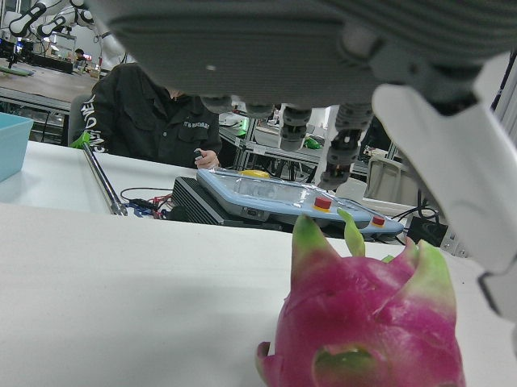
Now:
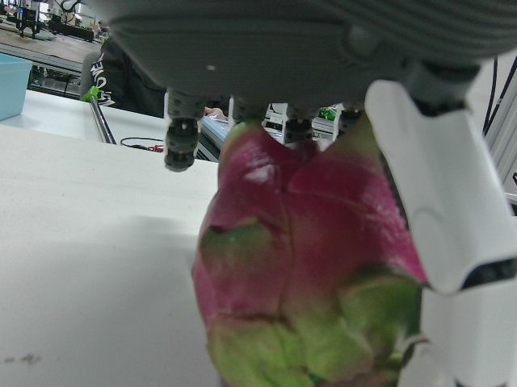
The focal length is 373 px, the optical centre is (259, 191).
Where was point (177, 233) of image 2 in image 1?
[212, 320]
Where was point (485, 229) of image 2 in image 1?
out of view
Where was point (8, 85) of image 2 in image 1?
[10, 146]
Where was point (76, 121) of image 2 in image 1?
[73, 173]
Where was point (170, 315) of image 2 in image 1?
out of view
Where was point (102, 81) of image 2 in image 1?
[93, 121]
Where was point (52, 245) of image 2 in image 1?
[112, 351]
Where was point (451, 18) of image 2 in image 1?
on the gripper
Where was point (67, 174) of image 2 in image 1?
[100, 262]
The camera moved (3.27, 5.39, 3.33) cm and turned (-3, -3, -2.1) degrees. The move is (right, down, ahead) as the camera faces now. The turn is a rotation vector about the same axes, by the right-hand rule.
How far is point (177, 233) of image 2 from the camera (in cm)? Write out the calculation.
Match in image 1: (212, 320)
Lens distortion: small
Corrected for the turn = (212, 320) rotated by (3, 3, 2.1) degrees = (228, 296)
Shift in y = 296 - 233 = 63 px
Pixels from centre = 296 - 191 = 105 px
Depth = (focal length * move down - pixels from centre * move ahead) / shift = (373 * 5.39 - 105 * 3.33) / 63 = (2010.47 - 349.65) / 63 = 1660.82 / 63 = 26.4 cm
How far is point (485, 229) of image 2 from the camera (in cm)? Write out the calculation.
Match in image 1: out of view, so can't triangulate
Estimated depth ≈ 6.6 cm
